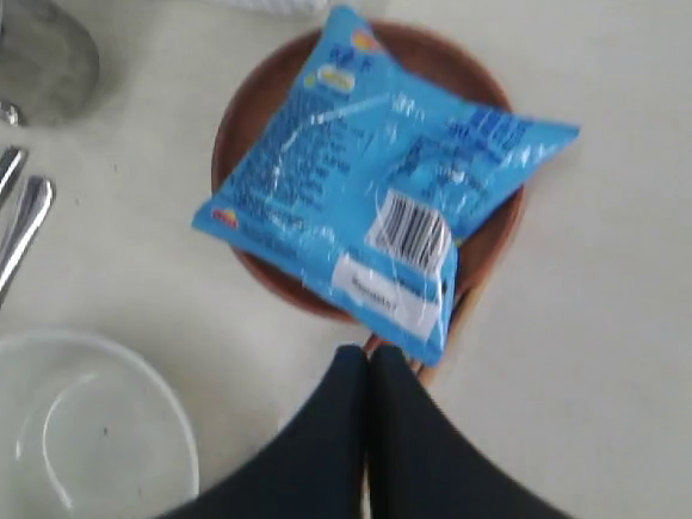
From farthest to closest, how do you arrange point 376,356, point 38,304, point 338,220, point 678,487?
point 38,304 > point 678,487 > point 338,220 > point 376,356

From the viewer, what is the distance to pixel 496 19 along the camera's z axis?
296 millimetres

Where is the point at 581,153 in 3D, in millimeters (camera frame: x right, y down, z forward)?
(116, -52, 288)

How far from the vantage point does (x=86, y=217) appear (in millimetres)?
313

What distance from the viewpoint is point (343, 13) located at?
0.270 metres

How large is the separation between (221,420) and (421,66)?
205mm

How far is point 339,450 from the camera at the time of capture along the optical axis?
7.8cm

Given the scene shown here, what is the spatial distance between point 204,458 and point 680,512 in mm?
230

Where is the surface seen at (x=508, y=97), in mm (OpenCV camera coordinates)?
(82, -82, 293)

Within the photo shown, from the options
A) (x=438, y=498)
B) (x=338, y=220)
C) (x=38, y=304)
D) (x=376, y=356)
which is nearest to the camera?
(x=438, y=498)

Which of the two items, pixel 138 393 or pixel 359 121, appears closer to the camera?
pixel 359 121

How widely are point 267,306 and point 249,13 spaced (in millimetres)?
153

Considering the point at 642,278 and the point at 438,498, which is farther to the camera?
the point at 642,278

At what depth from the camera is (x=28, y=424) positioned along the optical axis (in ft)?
1.009

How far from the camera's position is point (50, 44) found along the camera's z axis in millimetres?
261

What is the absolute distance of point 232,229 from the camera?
0.868 feet

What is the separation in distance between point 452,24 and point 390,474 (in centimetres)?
27.2

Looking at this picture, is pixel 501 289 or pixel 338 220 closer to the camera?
pixel 338 220

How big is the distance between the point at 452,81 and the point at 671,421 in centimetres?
19.2

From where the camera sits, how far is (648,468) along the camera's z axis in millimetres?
281

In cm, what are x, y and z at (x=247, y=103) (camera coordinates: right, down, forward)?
(-4.9, -7.8, 29.2)

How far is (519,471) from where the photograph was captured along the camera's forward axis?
0.287 m
